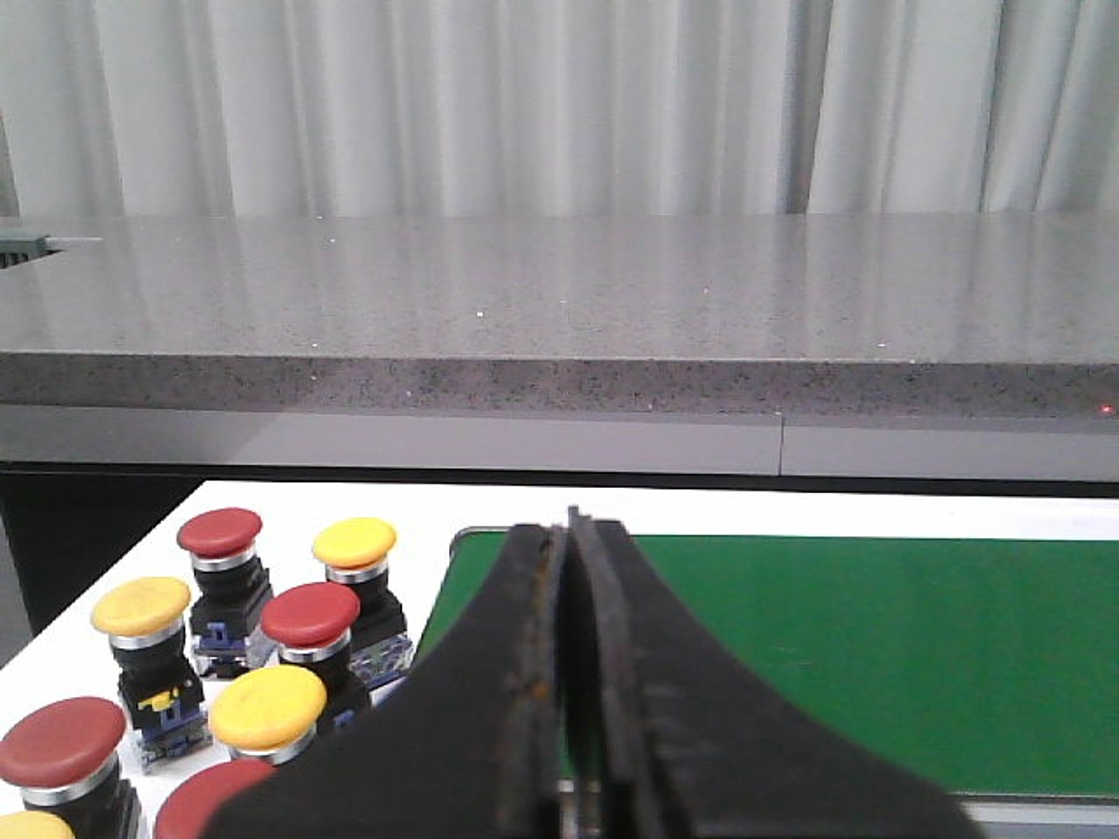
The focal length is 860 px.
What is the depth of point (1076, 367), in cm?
52.7
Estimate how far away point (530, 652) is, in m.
0.083
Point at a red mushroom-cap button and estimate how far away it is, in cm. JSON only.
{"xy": [215, 533], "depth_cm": 40.5}
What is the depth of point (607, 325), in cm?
63.4
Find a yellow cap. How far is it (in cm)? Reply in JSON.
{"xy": [270, 703], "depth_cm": 29.6}
